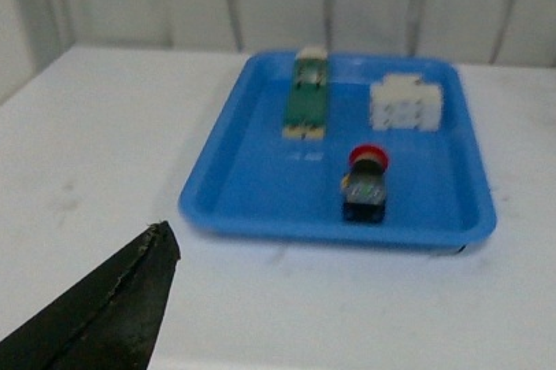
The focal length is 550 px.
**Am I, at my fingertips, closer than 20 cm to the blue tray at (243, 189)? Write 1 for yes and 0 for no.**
0

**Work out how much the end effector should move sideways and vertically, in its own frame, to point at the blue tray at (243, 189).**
left: 9.8 cm, then down: 25.0 cm

